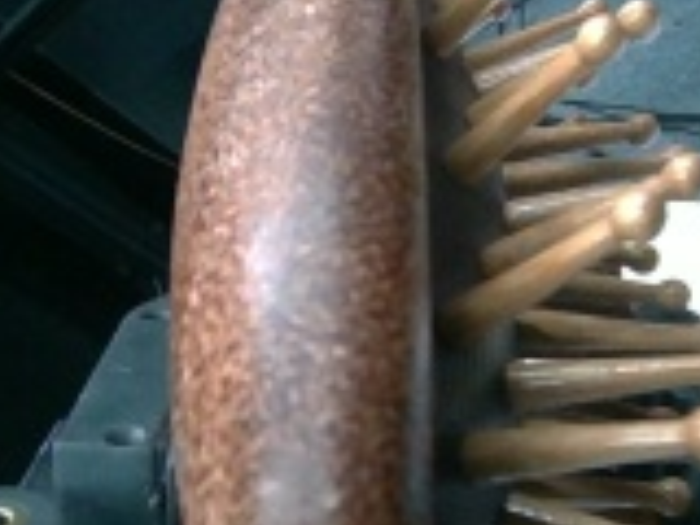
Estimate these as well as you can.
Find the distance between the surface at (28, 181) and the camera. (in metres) About 1.54 meters.
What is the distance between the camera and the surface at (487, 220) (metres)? About 0.08 meters.
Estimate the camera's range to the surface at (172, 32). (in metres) About 1.60 meters.
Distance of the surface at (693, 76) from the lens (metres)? About 1.40 meters.
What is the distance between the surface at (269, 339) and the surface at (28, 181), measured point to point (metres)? About 1.57 meters.
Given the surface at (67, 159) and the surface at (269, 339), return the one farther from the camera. The surface at (67, 159).
